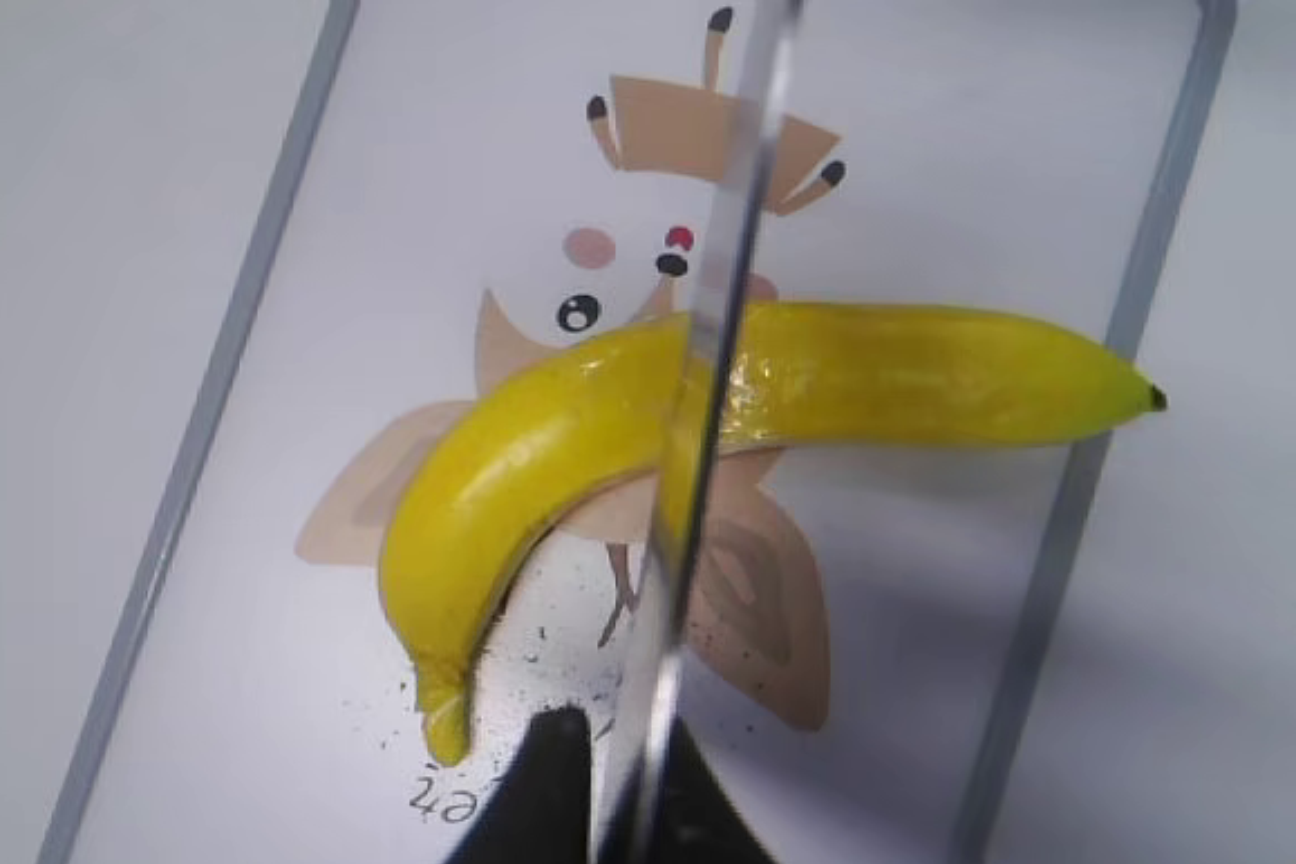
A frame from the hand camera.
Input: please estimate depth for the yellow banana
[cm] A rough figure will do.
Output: Approx. 25 centimeters.
